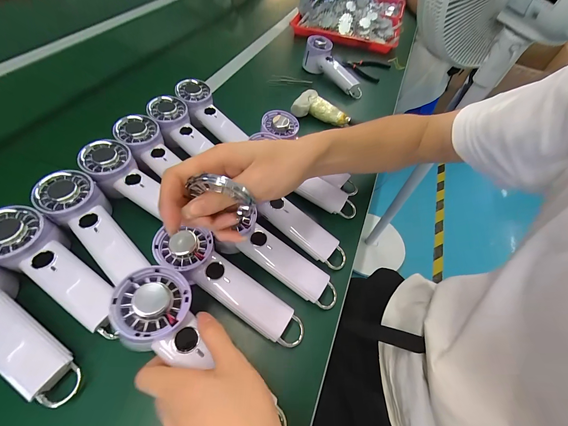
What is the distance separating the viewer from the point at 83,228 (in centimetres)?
29.8

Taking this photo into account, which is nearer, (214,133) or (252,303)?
(252,303)

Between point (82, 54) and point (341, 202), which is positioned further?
point (82, 54)

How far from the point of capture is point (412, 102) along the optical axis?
1.300 meters

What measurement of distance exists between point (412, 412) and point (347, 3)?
1007 mm

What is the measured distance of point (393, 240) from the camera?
1210 mm

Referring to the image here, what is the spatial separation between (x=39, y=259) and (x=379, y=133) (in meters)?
0.423

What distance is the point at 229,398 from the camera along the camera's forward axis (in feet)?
0.592

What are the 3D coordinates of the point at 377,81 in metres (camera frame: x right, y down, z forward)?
(0.248, -0.347, 0.650)

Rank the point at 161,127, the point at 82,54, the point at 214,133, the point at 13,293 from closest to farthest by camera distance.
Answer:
1. the point at 13,293
2. the point at 161,127
3. the point at 214,133
4. the point at 82,54

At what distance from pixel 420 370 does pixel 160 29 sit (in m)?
1.397

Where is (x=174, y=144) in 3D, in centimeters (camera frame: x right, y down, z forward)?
(-18.3, -11.6, 41.4)

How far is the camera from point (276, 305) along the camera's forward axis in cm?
27.6

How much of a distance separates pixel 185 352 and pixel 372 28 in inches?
36.93

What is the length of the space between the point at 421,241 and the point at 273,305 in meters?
1.156

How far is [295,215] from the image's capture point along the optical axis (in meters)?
0.340

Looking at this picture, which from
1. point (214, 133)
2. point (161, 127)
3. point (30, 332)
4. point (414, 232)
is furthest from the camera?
point (414, 232)

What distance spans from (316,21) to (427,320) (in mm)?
878

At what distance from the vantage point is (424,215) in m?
1.181

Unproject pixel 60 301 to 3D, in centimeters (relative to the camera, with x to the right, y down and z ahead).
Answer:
(-23.9, 9.5, 26.3)

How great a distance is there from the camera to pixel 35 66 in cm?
62.0

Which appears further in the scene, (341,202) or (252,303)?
(341,202)

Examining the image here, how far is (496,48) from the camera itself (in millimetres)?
491
